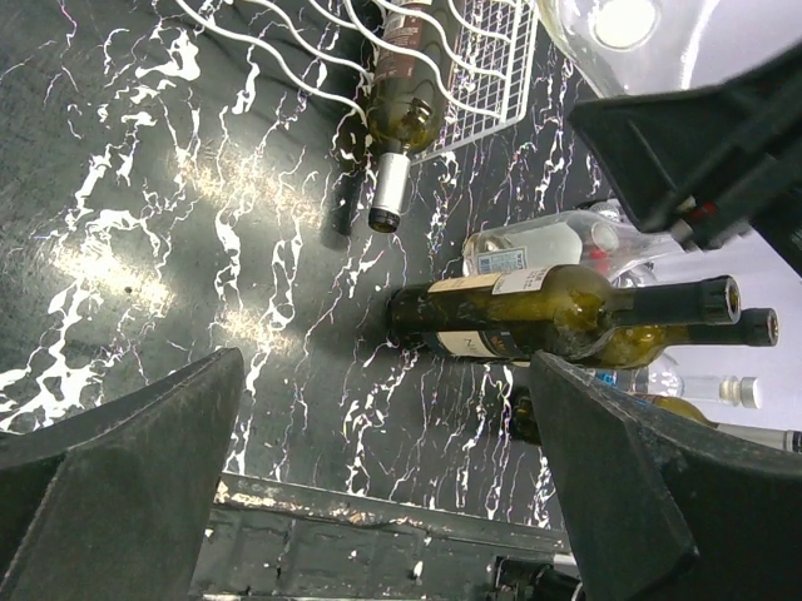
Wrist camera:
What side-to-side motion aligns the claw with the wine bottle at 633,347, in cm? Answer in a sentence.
For the fingers to line up with the wine bottle at 633,347, the hand should shift 21.1 cm right.
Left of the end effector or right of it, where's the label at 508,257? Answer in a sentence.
With respect to the fingers, the label at 508,257 is located on the right.
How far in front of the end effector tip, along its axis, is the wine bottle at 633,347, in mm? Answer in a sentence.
Along the tool axis, the wine bottle at 633,347 sits beyond the tool tip by 162 mm.
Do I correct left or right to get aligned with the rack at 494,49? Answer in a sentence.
With respect to the fingers, the rack at 494,49 is located on the right.
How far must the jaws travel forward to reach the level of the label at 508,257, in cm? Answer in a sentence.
The forward distance from the fingertips along the approach axis to the label at 508,257 is 29.3 cm.
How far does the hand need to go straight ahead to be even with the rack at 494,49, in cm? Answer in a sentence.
Depth-wise, along the approach, the rack at 494,49 lies in front of the fingers by 39.3 cm.
